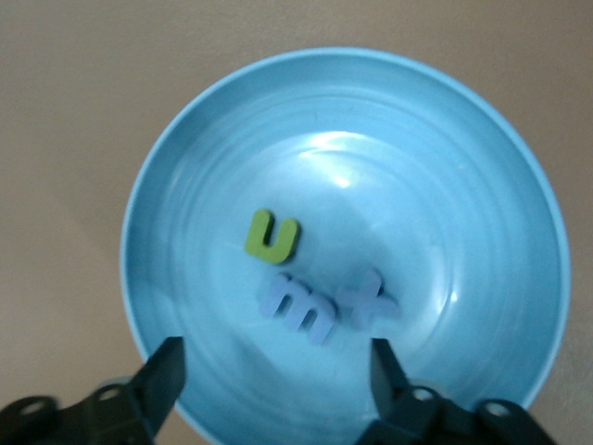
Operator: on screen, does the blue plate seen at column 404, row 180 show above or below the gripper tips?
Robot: above
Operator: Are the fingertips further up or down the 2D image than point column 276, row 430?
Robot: up
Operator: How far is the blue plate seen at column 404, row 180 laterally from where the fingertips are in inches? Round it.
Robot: 2 inches right
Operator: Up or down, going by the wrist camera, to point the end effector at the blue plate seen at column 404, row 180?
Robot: up
